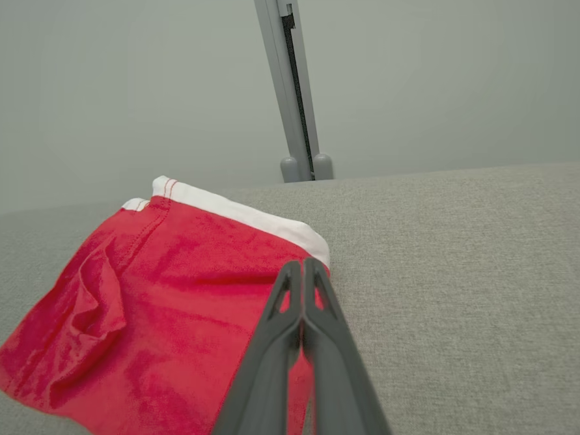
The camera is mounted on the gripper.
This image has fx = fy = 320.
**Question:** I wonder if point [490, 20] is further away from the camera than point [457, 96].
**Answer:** No

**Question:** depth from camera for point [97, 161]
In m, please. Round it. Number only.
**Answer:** 0.77

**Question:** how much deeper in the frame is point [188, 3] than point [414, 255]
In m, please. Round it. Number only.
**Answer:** 0.30

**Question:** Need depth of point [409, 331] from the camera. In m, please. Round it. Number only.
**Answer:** 0.19

